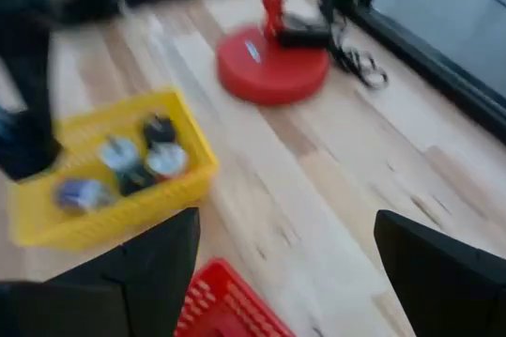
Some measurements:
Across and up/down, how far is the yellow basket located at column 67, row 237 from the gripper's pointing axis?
15.6 cm left, 7.2 cm down
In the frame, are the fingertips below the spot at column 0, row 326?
no
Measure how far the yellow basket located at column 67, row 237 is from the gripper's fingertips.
~19.9 cm
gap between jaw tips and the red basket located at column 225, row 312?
~13.4 cm
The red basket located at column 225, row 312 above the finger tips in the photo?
no
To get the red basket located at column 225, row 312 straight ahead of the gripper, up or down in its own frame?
down
